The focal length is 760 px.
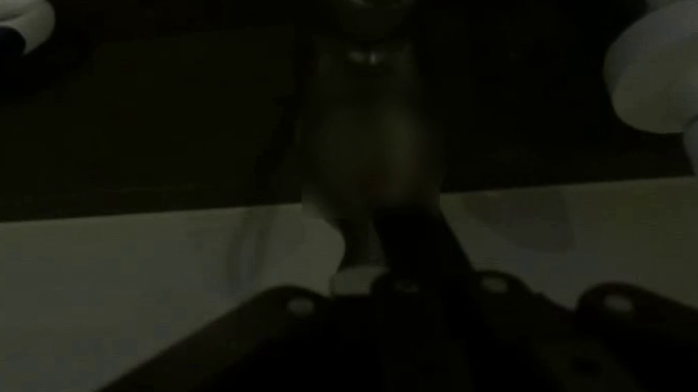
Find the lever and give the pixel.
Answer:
[361, 250]

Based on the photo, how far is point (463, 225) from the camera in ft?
1.180

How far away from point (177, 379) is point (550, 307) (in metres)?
0.062

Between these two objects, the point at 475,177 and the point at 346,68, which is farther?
the point at 475,177

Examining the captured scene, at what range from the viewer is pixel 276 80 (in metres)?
0.392

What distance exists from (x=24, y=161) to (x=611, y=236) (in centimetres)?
29.0

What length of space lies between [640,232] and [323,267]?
0.142 meters

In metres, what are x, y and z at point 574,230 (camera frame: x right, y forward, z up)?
(0.101, 0.355, -0.016)

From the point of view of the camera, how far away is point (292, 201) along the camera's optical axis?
0.370 metres

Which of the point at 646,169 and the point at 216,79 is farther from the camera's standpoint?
the point at 216,79

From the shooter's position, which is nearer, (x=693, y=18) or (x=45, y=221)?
(x=693, y=18)

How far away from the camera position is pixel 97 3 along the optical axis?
0.388 metres

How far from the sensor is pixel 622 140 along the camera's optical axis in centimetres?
35.8

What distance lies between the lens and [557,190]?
36.4cm

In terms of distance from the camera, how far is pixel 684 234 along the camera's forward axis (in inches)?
13.79

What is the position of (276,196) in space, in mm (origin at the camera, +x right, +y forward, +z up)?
(-36, 369, 0)

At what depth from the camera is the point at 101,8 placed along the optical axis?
390 mm

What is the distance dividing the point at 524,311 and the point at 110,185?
291mm
